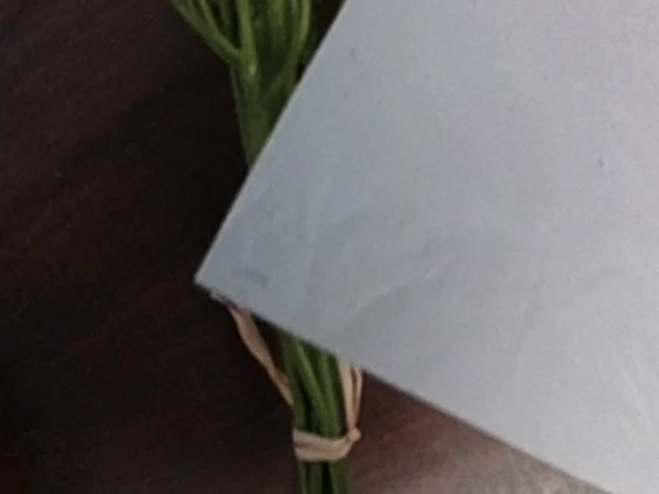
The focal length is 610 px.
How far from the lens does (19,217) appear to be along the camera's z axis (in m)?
0.136

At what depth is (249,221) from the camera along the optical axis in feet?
0.425

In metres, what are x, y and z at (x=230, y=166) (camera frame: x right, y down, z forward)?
(-0.022, -0.018, 0.135)

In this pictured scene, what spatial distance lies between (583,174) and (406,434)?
72 millimetres

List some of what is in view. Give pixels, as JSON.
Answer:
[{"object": "tan band", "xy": [322, 445]}]

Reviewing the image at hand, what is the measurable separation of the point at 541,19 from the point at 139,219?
10.5 cm

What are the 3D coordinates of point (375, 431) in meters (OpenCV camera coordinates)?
(0.011, 0.041, 0.134)

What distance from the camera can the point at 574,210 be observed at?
0.133m

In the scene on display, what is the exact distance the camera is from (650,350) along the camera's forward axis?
0.132m

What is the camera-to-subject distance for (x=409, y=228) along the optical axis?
0.132 m

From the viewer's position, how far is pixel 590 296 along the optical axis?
132 millimetres

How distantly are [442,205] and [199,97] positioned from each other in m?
0.060

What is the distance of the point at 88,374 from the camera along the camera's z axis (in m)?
0.135

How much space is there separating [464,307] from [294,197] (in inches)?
1.72

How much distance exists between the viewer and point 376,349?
13.0cm
